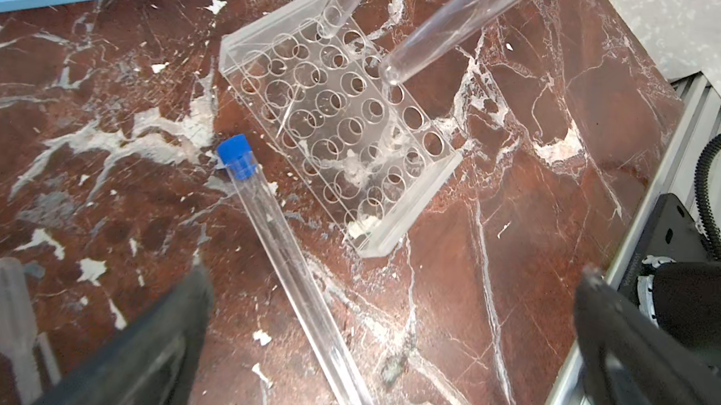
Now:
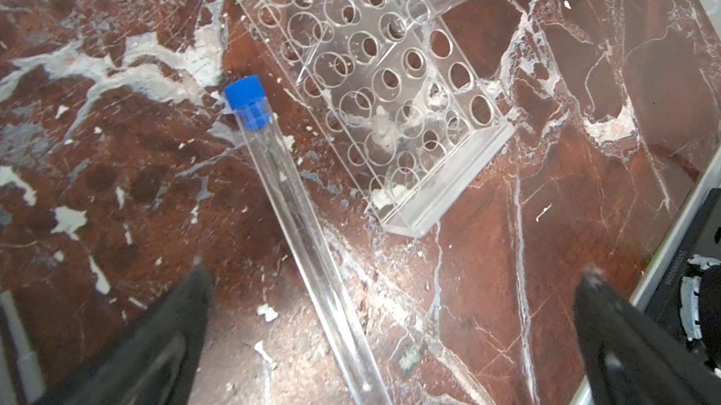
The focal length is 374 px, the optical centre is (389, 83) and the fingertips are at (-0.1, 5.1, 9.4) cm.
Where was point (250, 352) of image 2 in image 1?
[249, 374]
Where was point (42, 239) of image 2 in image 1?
[70, 287]
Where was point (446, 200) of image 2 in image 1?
[406, 222]
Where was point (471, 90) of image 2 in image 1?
[428, 128]
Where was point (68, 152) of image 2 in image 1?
[90, 212]
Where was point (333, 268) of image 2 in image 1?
[318, 294]
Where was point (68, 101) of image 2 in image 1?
[89, 170]
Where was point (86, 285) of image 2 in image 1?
[107, 324]
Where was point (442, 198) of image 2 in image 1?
[404, 222]
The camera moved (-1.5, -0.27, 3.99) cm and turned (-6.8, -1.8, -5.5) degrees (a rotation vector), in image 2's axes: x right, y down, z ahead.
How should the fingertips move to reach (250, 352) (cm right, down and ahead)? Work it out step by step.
Same point in image 1: (249, 374)
Lens distortion: small
Corrected for the turn = (249, 374) rotated by (6.8, 1.8, 5.5) degrees = (250, 293)
Parallax in y = 293 - 352 = -59 px
Pixels from centre = 293 - 83 = 210 px
Depth = (focal length * move down - pixels from centre * move ahead) / parallax = (374 * (-0.27) - 210 * 3.99) / (-59) = (-100.98 - 837.9) / (-59) = -938.88 / (-59) = 15.9 cm
Right of the camera ≈ -5.9 cm
Down from the camera ≈ 10.7 cm
From the fingertips = (right, down, depth) - fingertips = (-5.9, 10.7, 15.9) - (-0.1, 5.1, 9.4) = (-5.8, 5.6, 6.5) cm
Between the fingers? no
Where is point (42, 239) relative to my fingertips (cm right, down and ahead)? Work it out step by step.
Same point in image 1: (70, 287)
Lens distortion: small
Corrected for the turn = (70, 287) rotated by (6.8, 1.8, 5.5) degrees = (90, 201)
Parallax in x = 90 - 42 = 48 px
Pixels from centre = 90 - 389 = -299 px
Depth = (focal length * move right - pixels from centre * move ahead) / parallax = (374 * (-1.5) - (-299) * 3.99) / 48 = (-561 - (-1193.01)) / 48 = 632.01 / 48 = 13.2 cm
Right of the camera ≈ -12.3 cm
Down from the camera ≈ 5.1 cm
From the fingertips = (right, down, depth) - fingertips = (-12.3, 5.1, 13.2) - (-0.1, 5.1, 9.4) = (-12.2, 0.0, 3.8) cm
Between the fingers? no
